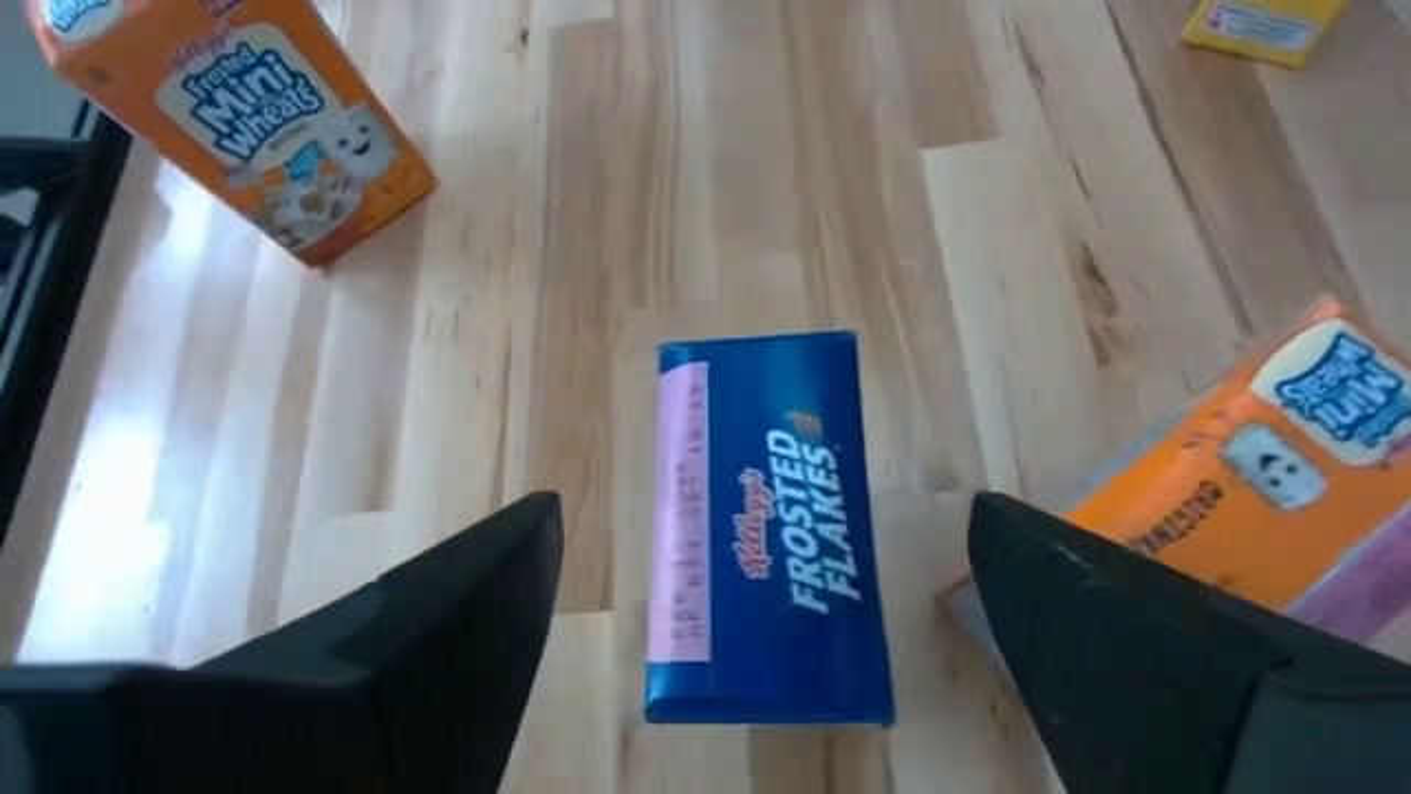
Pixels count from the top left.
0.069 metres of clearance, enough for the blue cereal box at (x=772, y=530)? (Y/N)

Y

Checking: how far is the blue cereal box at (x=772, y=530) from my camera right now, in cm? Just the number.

12.4

